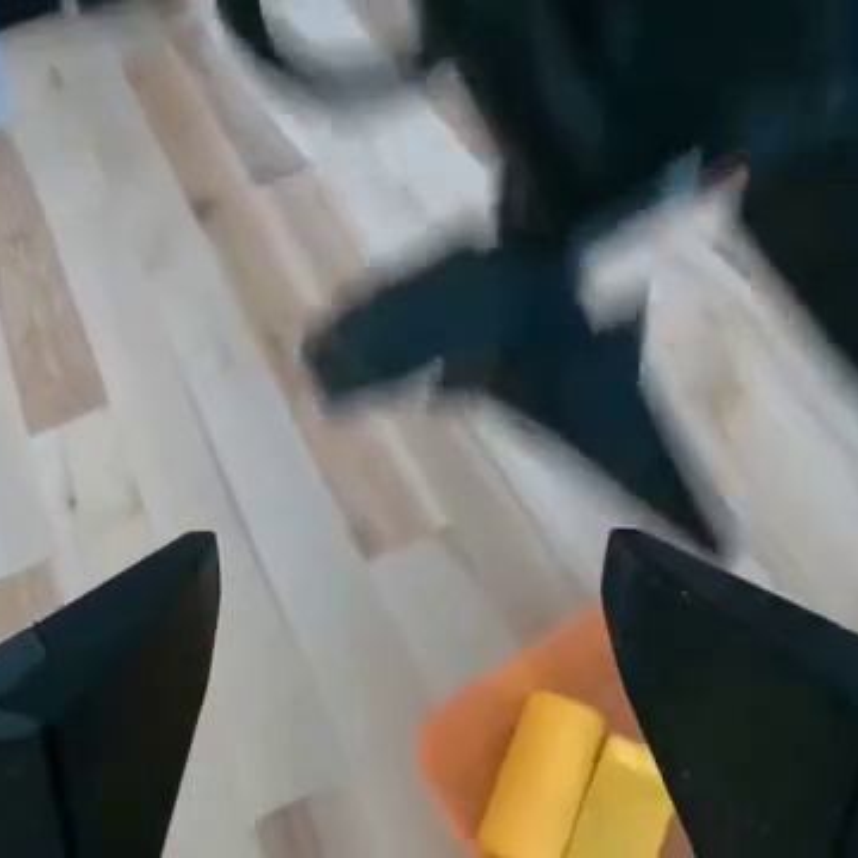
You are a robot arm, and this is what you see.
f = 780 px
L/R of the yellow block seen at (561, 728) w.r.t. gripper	right
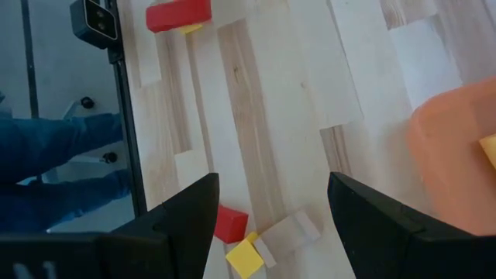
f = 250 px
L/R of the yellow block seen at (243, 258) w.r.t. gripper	left
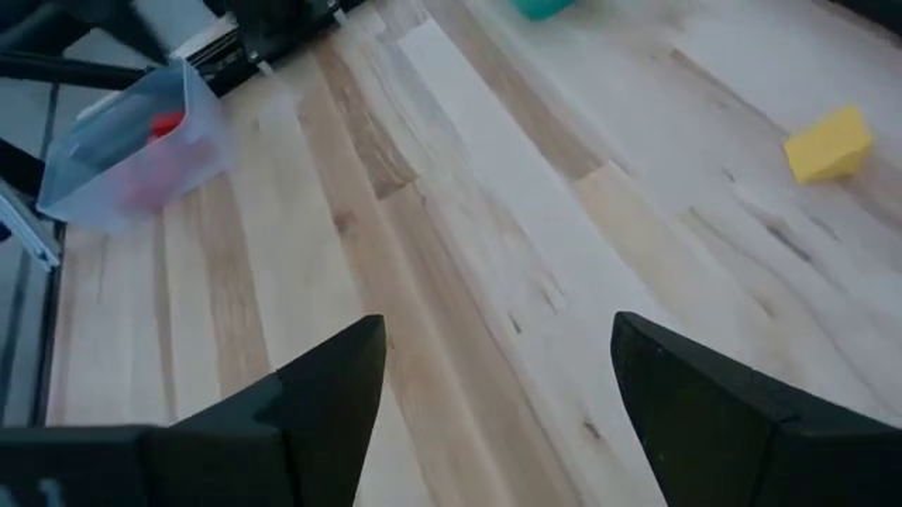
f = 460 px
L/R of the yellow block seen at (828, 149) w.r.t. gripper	right
